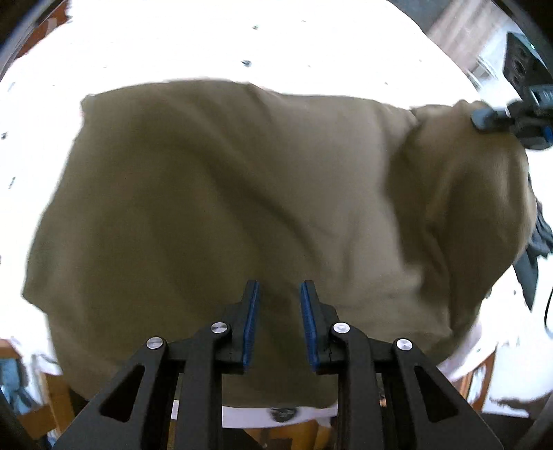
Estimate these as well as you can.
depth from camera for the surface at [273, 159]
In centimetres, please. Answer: 17 cm
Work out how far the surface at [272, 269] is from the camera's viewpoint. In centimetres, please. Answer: 15 cm
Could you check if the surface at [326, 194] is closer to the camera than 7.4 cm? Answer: nope
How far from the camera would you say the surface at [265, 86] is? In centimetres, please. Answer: 29 cm
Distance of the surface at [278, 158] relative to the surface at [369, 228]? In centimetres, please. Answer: 10 cm
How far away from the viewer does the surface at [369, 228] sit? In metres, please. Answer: 0.17 m
